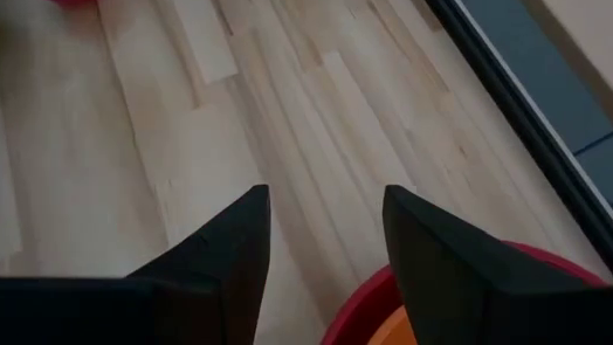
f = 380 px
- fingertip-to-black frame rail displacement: Right 29.6 cm, down 16.3 cm, forward 20.6 cm.
